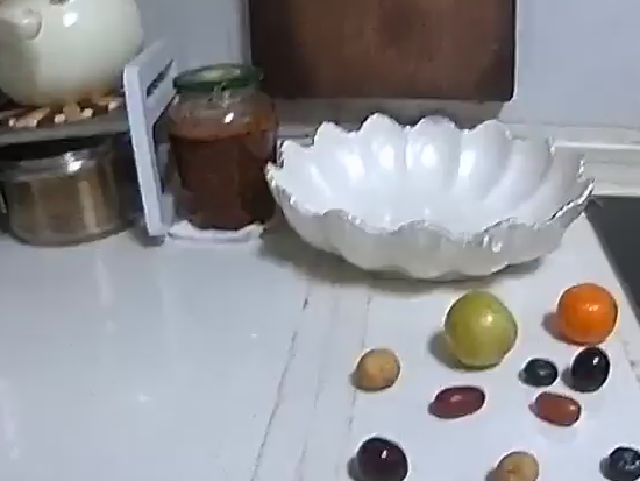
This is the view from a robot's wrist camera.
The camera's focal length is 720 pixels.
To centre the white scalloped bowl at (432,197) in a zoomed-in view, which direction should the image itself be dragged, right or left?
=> left
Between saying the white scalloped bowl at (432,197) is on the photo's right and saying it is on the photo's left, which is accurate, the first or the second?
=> the first
